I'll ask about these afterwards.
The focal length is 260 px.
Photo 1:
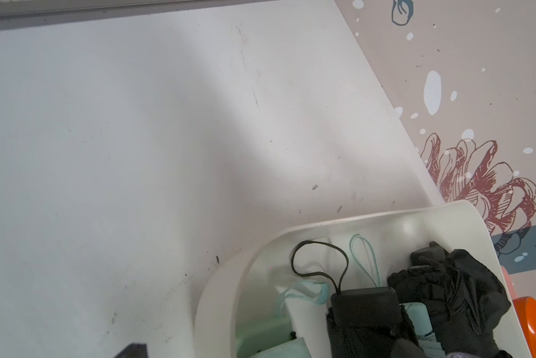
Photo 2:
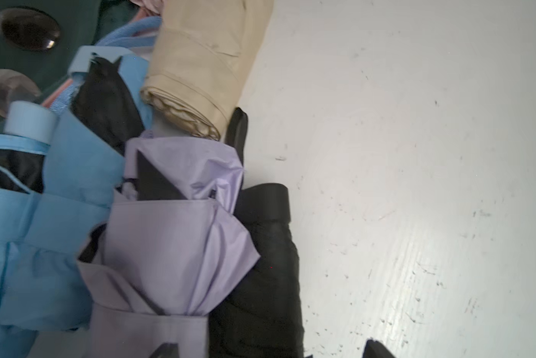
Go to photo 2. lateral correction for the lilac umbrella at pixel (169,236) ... 5.4 centimetres left
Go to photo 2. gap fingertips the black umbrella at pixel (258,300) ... 5.0 centimetres
